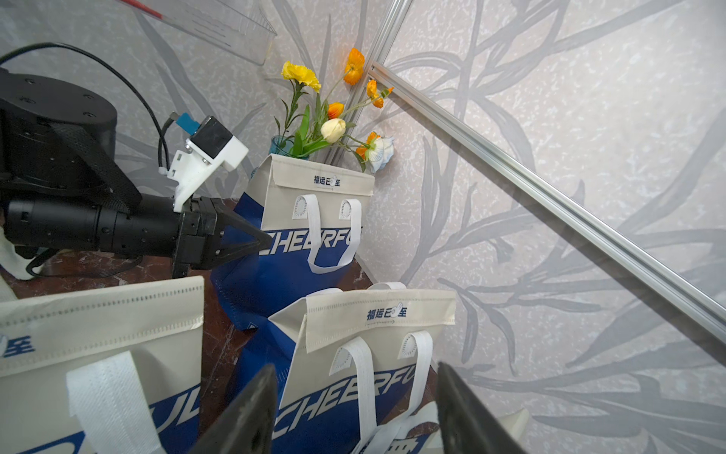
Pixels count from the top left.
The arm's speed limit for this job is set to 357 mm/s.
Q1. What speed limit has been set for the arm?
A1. 357 mm/s

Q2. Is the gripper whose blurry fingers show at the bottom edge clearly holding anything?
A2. No, nothing clearly held

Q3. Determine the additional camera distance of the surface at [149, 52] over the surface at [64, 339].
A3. 30 centimetres

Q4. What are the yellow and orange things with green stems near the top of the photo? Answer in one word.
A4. Flowers

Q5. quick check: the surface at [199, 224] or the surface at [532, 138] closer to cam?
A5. the surface at [199, 224]

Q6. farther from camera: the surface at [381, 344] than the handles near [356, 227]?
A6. no

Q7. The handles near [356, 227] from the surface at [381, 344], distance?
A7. 19 centimetres

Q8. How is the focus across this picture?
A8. Most of the scene is fairly sharp, but the dark fingertips at the bottom edge are blurry.

